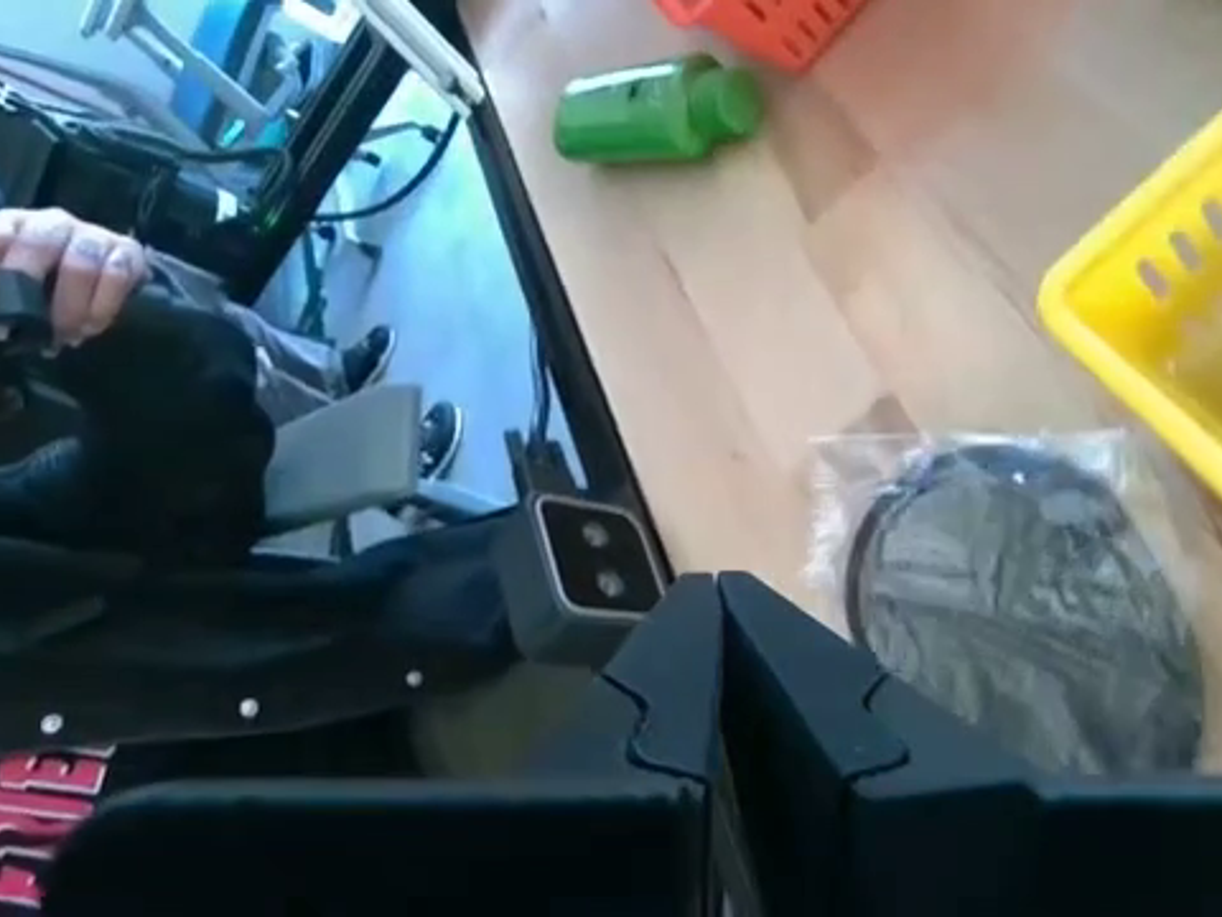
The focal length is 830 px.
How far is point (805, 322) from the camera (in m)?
0.268
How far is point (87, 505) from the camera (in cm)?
50.8
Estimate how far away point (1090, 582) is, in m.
0.183
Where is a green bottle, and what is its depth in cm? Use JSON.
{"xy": [650, 113], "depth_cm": 31.2}
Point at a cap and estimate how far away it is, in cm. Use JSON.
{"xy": [724, 98], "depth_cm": 29.5}
